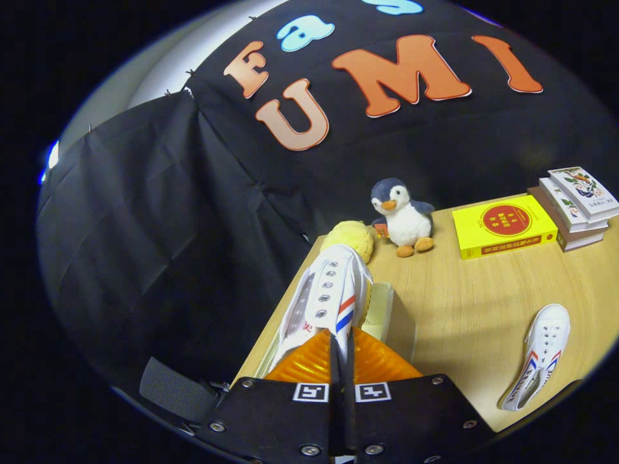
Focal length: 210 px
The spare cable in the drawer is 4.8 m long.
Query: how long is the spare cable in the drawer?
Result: The spare cable is 4.8 m long.
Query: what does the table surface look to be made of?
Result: It looks like light wood or a wood-look laminate.
Query: camera to the surface at (242,199) distance pls
(in cm) No need to be exact.
Result: 104
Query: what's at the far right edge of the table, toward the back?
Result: a stack of books
Query: Which has the larger depth value, the point at pixel (387,316) or the surface at (175,303)?
Result: surface at (175,303)
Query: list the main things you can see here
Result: gripper, sneakers, plush penguin, yellow book or box, stacked books, table, black curtain, wall letters
Query: How far into the scene is the surface at (277,136), counting from the camera? (in cm) No need to be exact.
Result: 89
Query: I'd like the distance from the camera to the tabletop at pixel (476,303). (in cm) No need to be exact.
Result: 30
